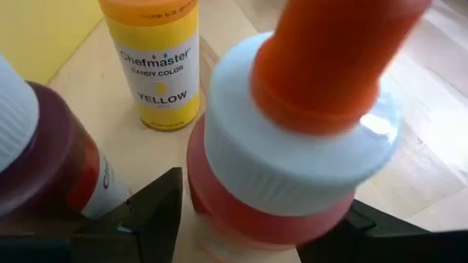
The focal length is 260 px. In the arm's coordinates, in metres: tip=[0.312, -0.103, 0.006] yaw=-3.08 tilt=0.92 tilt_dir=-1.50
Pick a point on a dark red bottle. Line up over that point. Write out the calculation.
Dark red bottle: at (18, 155)
Where the gripper would land: (236, 181)
Error right in the picture ≈ -0.043 m
Error up in the picture ≈ -0.020 m (measured parallel to the ground, though from here the point appears above the landing spot)
Picture right, in the arm's axes = (cos(yaw), sin(yaw)) = (cos(-3.08), sin(-3.08)) = (-0.998, -0.062)
Picture up, in the arm's axes = (-sin(yaw), cos(yaw)) = (0.062, -0.998)
Move = error right × picture right + error up × picture up = -0.043 × (-0.998, -0.062) + (-0.020) × (0.062, -0.998) = (0.042, 0.023) m
Goal = tip + move = (0.312, -0.103) + (0.042, 0.023) = (0.354, -0.080) m
Length of the move = √(0.042² + 0.023²) = 0.048 m
Already lined up (within 0.02 m)? 0.048 ≥ 0.02, so no
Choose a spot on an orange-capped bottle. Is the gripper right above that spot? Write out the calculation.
Orange-capped bottle: at (308, 122)
Where the gripper would land: (236, 181)
Error right in the picture ≈ 0.006 m
Error up in the picture ≈ -0.017 m (measured parallel to the ground, though from here the point appears above the landing spot)
Picture right, in the arm's axes = (cos(yaw), sin(yaw)) = (cos(-3.08), sin(-3.08)) = (-0.998, -0.062)
Picture up, in the arm's axes = (-sin(yaw), cos(yaw)) = (0.062, -0.998)
Move = error right × picture right + error up × picture up = 0.006 × (-0.998, -0.062) + (-0.017) × (0.062, -0.998) = (-0.007, 0.017) m
Goal = tip + move = (0.312, -0.103) + (-0.007, 0.017) = (0.305, -0.086) m
Length of the move = √((-0.007)² + 0.017²) = 0.018 m
Lined up (within 0.02 m)? 0.018 < 0.02, so yes
